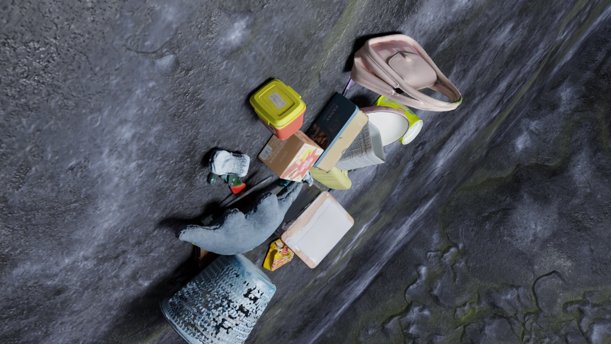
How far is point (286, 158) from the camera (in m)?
0.921
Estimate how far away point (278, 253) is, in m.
1.321
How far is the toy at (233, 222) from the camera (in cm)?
97.4
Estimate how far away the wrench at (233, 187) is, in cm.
98.3
